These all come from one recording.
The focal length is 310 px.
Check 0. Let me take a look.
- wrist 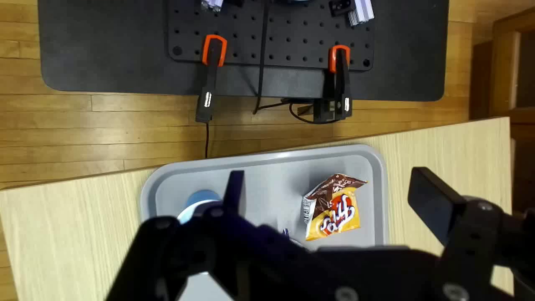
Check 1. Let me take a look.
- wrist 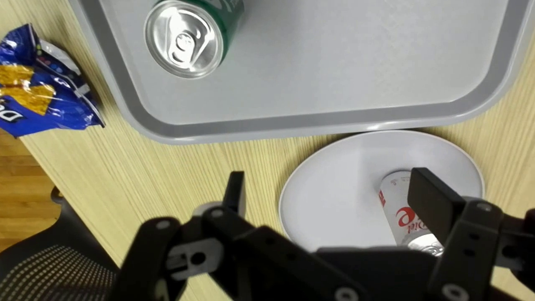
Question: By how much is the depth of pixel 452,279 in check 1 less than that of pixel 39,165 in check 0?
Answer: 99.3 cm

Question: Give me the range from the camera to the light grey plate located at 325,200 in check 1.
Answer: Approx. 42.7 cm

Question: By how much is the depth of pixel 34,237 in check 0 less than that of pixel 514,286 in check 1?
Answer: 7.3 cm

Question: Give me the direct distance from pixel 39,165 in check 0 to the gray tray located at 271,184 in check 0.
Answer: Approx. 98.1 cm

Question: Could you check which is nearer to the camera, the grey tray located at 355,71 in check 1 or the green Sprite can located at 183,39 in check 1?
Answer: The green Sprite can

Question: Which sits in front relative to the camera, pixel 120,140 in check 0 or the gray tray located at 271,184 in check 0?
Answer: The gray tray located at 271,184 in check 0

